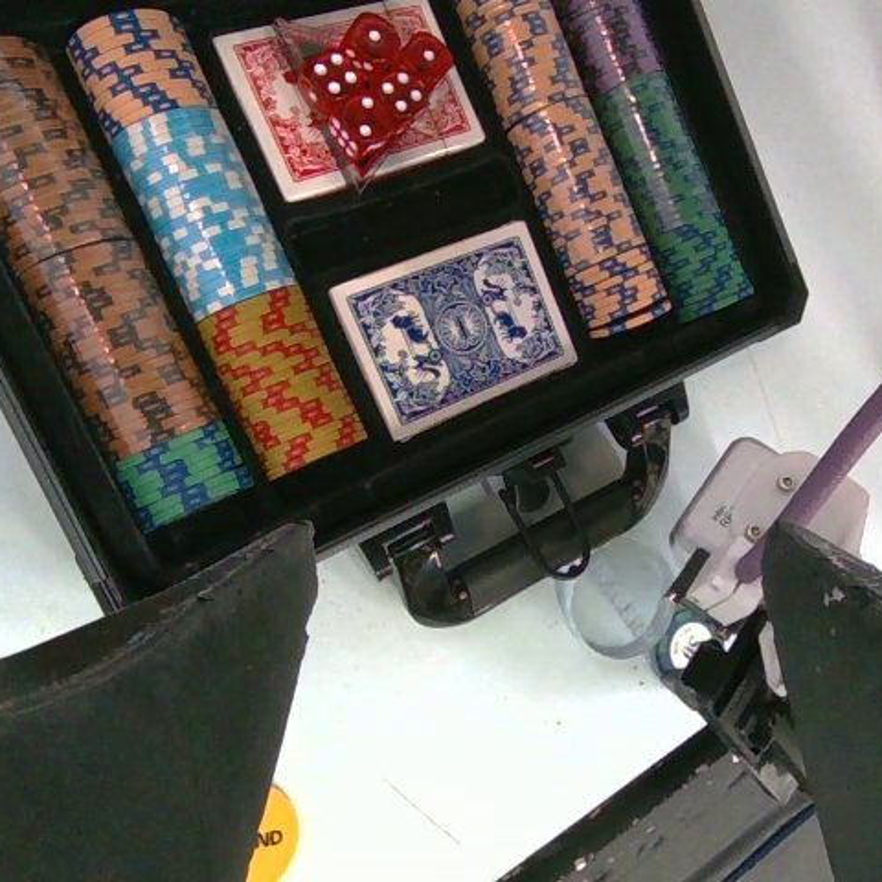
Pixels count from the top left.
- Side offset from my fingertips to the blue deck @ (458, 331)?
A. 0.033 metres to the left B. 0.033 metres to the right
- A
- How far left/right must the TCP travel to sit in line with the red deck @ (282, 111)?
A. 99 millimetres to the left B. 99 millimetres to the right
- A
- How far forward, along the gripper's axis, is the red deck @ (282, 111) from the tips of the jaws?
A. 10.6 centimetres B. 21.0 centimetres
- B
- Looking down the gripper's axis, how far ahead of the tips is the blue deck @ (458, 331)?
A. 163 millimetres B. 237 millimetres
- A
